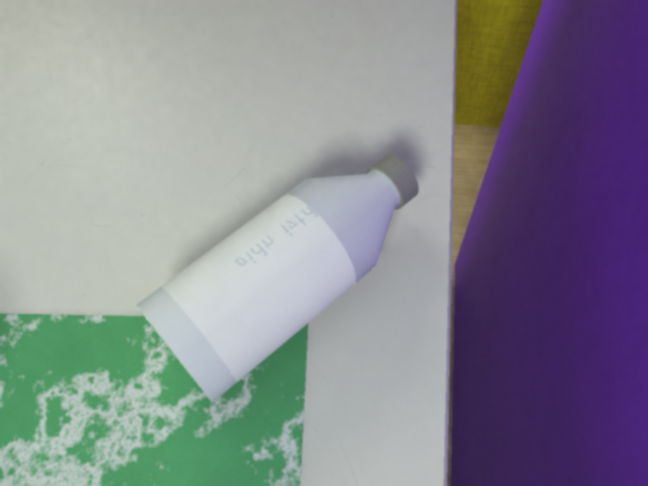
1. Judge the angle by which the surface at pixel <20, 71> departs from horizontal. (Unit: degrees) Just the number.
0
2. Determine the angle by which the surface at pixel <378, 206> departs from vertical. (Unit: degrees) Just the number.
42
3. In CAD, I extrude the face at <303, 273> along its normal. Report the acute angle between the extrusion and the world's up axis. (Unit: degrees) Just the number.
40
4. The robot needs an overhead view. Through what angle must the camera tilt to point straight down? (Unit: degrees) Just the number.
30
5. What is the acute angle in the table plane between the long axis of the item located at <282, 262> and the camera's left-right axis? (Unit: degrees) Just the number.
42
